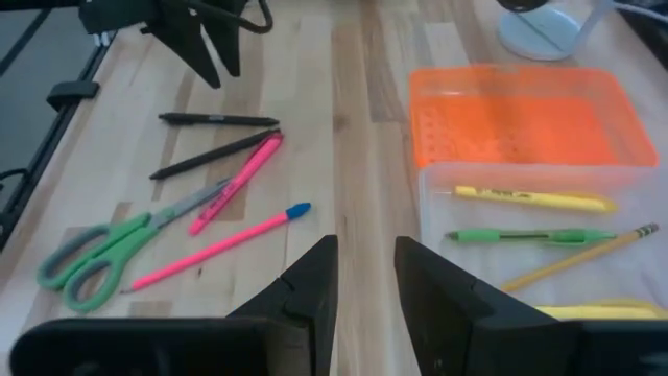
<question>you're the gripper. is the yellow highlighter located at (x=562, y=202) less than 12 cm from your fingertips? Answer yes or no.</question>
<answer>No.</answer>
<question>How much do the fingers need to go left or right to get in line with the green pen located at (x=569, y=236)? Report lengths in centimetres.</question>
<answer>right 18.9</answer>
<question>Does the end effector need a leftward or rightward shift to align with the pencil located at (x=627, y=238)?</question>
<answer>right</answer>
<question>How far ahead, along the approach direction, is the pencil located at (x=627, y=238) from the gripper fingers? Report lengths in centimetres. Leave out the unit.</question>
<answer>16.1</answer>
<question>What's the along-axis gap between the gripper tips and the green pen located at (x=569, y=236)? Report lengths in centimetres. Leave out the unit.</question>
<answer>16.1</answer>
